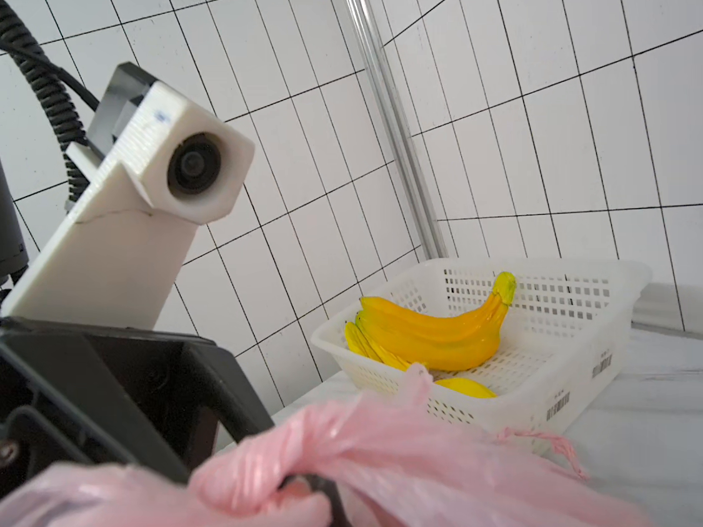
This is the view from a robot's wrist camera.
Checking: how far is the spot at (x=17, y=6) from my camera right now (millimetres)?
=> About 526 millimetres
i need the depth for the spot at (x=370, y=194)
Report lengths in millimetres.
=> About 814 millimetres
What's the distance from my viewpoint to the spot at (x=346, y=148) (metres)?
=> About 0.786 metres
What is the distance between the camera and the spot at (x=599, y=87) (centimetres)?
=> About 51.9 centimetres
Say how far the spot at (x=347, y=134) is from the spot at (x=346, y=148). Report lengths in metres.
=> About 0.024 metres
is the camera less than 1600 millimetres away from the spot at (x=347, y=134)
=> Yes
